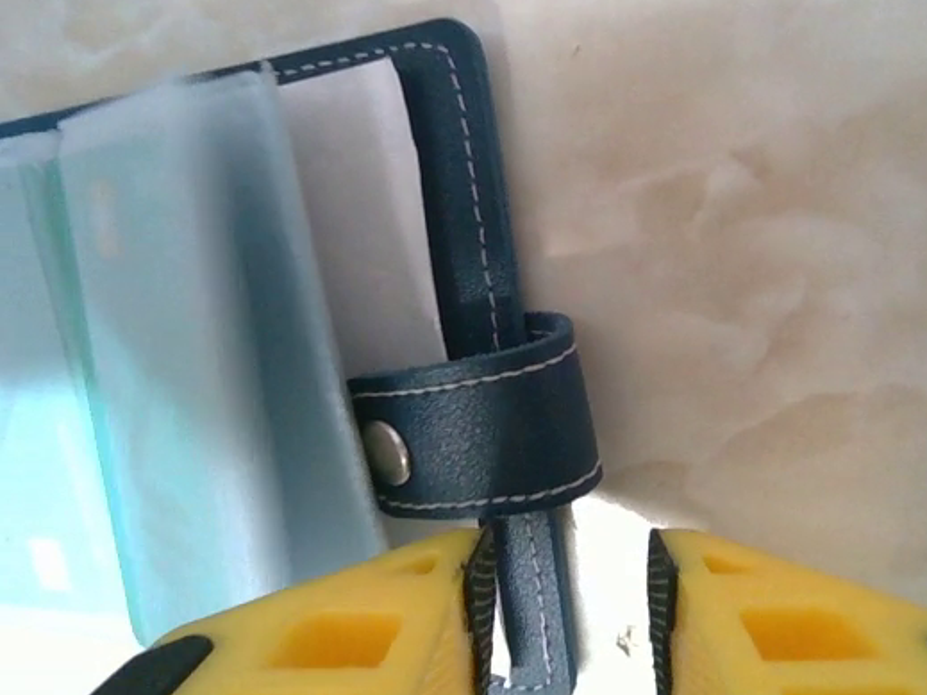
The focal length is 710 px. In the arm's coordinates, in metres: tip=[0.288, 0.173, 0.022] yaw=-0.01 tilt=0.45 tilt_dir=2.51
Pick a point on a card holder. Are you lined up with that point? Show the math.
Card holder: pixel (486, 433)
Where the gripper would land: (604, 515)
Offset right in the picture ~ -0.010 m
Offset up in the picture ~ 0.018 m
Picture right, in the arm's axes = (cos(yaw), sin(yaw)) = (cos(-0.01), sin(-0.01)) = (1.000, -0.010)
Picture up, in the arm's axes = (-sin(yaw), cos(yaw)) = (0.010, 1.000)
Move = offset right * picture right + offset up * picture up = -0.010 * (1.000, -0.010) + 0.018 * (0.010, 1.000) = (-0.010, 0.018) m
Goal = tip + move = (0.288, 0.173) + (-0.010, 0.018) = (0.278, 0.191) m
Distance to move = sqrt((-0.010)**2 + 0.018**2) = 0.021 m
Lined up (within 0.02 m)? 0.021 >= 0.02, so no
